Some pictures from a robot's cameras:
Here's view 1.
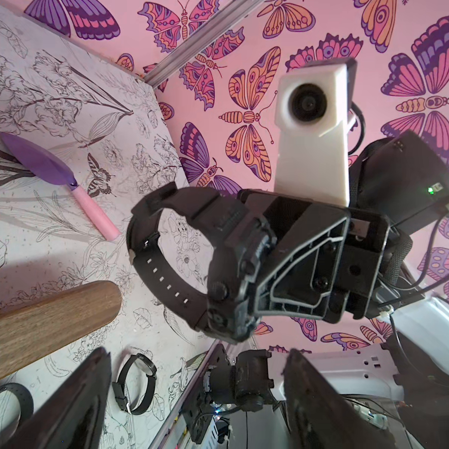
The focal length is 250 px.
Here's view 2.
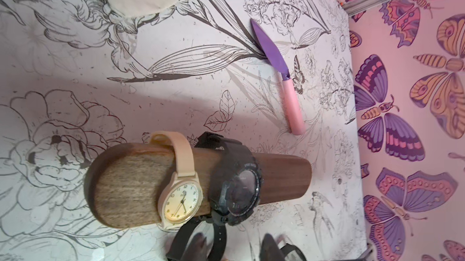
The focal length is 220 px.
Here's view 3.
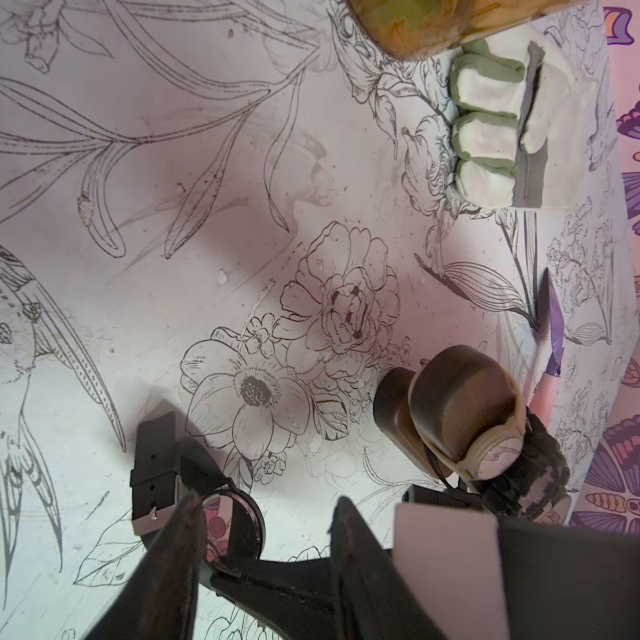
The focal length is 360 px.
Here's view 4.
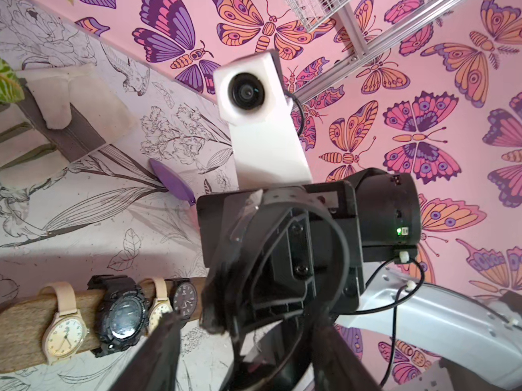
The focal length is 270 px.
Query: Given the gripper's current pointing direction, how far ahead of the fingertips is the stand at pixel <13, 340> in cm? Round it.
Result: 7cm
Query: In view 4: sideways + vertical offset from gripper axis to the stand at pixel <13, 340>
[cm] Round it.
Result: left: 18cm, down: 11cm
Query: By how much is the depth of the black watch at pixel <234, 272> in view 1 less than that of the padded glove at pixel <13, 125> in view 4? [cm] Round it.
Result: 24cm
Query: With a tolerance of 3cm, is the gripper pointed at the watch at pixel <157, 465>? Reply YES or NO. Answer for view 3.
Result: NO
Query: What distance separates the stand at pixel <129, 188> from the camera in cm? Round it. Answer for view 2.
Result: 13cm
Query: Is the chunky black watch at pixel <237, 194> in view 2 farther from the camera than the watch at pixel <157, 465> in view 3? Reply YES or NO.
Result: YES
